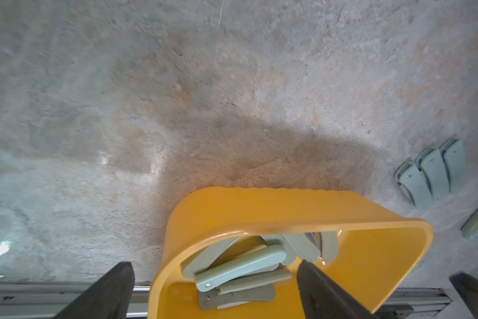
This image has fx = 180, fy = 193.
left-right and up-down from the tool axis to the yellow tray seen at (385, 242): 0.184 meters right and 0.067 meters down
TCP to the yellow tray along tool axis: 0.076 meters
